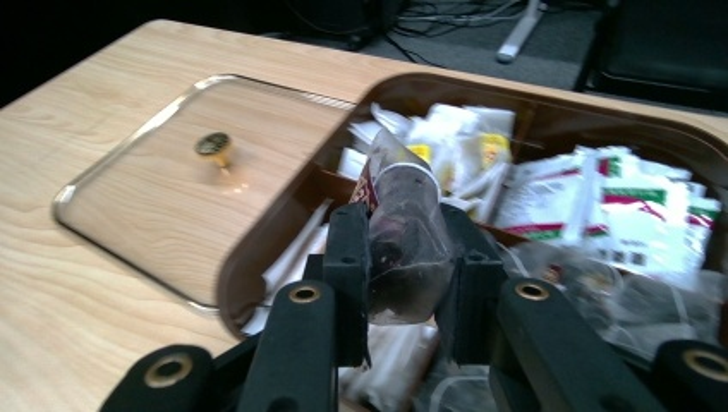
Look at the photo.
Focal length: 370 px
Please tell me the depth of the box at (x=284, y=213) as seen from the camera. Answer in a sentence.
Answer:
The box at (x=284, y=213) is at a depth of 25.0 centimetres.
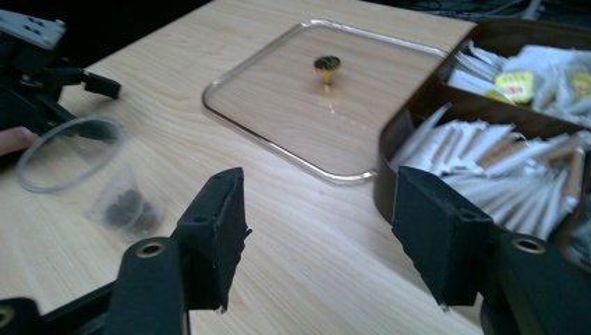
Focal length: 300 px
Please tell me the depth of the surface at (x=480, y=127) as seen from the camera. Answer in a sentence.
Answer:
The surface at (x=480, y=127) is at a depth of 25.6 centimetres.
